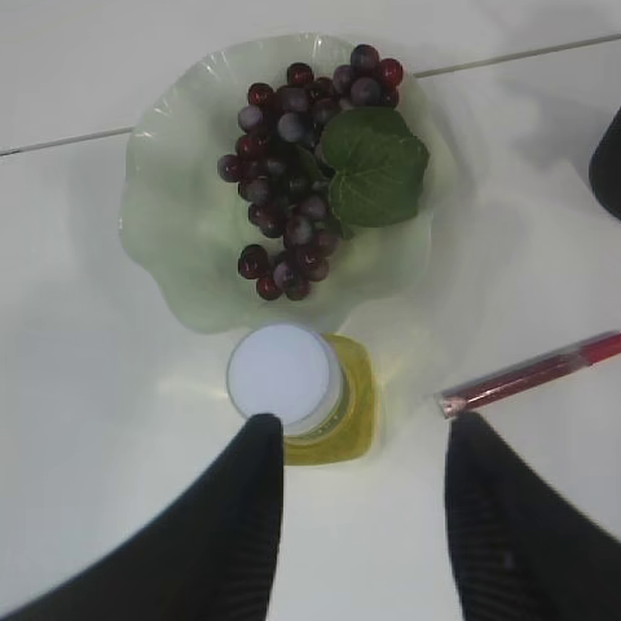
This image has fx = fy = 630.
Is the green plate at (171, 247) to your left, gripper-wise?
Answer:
yes
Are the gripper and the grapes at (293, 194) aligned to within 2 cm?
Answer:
no
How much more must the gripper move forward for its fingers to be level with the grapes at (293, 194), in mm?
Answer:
317
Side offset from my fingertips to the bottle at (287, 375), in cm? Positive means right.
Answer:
-2.5
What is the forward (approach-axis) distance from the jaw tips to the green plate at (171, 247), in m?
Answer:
0.308
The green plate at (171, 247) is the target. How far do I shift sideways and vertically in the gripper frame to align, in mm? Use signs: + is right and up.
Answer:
[-125, -55]
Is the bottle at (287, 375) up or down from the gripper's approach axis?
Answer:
down
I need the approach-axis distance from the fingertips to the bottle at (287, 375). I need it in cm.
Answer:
9.8
